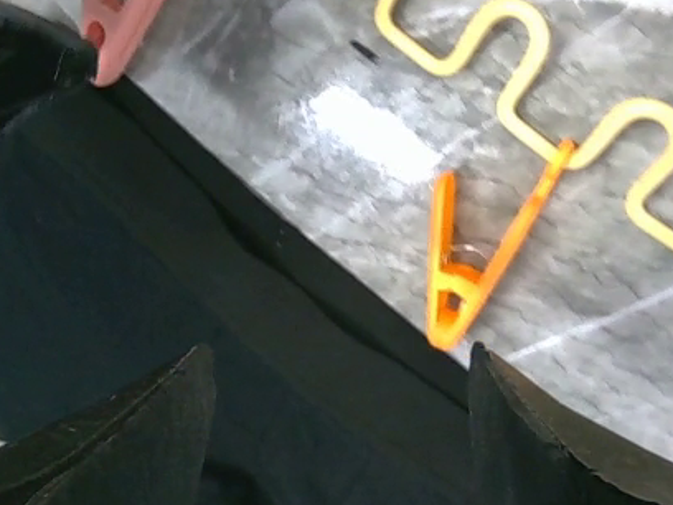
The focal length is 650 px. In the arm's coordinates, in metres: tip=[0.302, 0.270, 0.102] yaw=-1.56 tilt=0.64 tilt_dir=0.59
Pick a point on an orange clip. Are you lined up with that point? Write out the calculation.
Orange clip: at (464, 284)
Going straight down, the gripper lands at: (431, 266)
Offset right in the image ~ 0.012 m
Offset up in the image ~ -0.004 m
Image right, in the arm's axes = (cos(yaw), sin(yaw)) = (cos(-1.56), sin(-1.56)) = (0.011, -1.000)
Image up, in the arm's axes = (-sin(yaw), cos(yaw)) = (1.000, 0.011)
Move = offset right * image right + offset up * image up = 0.012 * (0.011, -1.000) + (-0.004) * (1.000, 0.011) = (-0.004, -0.012) m
Target = tip + move = (0.302, 0.270) + (-0.004, -0.012) = (0.298, 0.258) m
Distance to move = sqrt((-0.004)**2 + (-0.012)**2) = 0.013 m
Lined up (within 0.02 m)? 0.013 < 0.02, so yes
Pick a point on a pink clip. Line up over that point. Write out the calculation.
Pink clip: at (114, 25)
Going straight down, the gripper lands at: (431, 266)
Offset right in the image ~ -0.115 m
Offset up in the image ~ 0.076 m
Image right, in the arm's axes = (cos(yaw), sin(yaw)) = (cos(-1.56), sin(-1.56)) = (0.011, -1.000)
Image up, in the arm's axes = (-sin(yaw), cos(yaw)) = (1.000, 0.011)
Move = offset right * image right + offset up * image up = -0.115 * (0.011, -1.000) + 0.076 * (1.000, 0.011) = (0.075, 0.116) m
Target = tip + move = (0.302, 0.270) + (0.075, 0.116) = (0.377, 0.386) m
Distance to move = sqrt(0.075**2 + 0.116**2) = 0.138 m
Lined up before moving (within 0.02 m)? 0.138 >= 0.02, so no
